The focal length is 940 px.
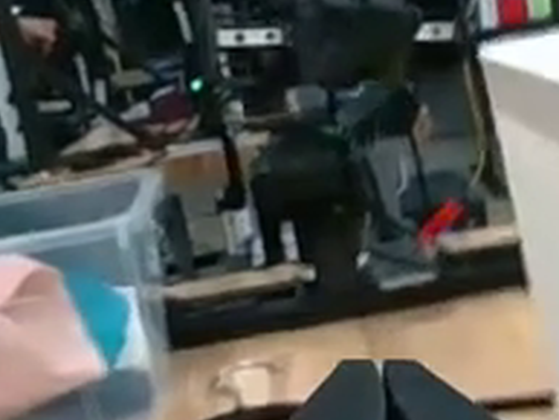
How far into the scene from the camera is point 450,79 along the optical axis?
2.091 ft

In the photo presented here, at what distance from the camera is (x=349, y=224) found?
76.4cm

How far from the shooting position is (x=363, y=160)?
0.754m

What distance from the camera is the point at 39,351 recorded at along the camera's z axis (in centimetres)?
57.7

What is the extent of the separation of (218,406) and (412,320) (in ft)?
0.580

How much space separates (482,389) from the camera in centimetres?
58.4

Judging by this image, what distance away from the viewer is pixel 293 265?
90.4cm

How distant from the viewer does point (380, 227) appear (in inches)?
30.95

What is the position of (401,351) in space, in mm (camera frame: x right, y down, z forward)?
(88, 102, 668)

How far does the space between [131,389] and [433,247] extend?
0.302m

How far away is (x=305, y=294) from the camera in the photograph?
0.772 m

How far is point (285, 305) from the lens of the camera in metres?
0.763

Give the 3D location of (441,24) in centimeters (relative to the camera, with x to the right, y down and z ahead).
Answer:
(10.7, -12.2, 62.0)

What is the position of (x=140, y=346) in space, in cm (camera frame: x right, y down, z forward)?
(-8.8, 8.7, 60.1)
